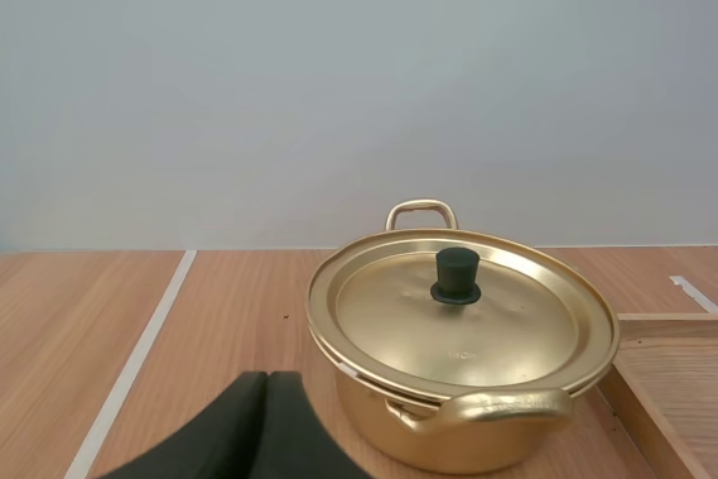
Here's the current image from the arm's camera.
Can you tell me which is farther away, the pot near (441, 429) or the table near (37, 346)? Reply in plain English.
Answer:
Out of the pot near (441, 429) and the table near (37, 346), the one further from the camera is the table.
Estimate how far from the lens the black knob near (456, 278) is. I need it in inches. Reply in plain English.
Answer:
Measured from the camera, the black knob near (456, 278) is 10.5 in away.
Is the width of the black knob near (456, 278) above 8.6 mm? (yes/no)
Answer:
yes
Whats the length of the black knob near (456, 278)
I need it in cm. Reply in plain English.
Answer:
Along its longest axis, the black knob near (456, 278) measures 3.2 cm.
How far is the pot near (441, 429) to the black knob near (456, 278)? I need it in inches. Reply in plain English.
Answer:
Measured point to point, the pot near (441, 429) and the black knob near (456, 278) are 3.3 in apart.
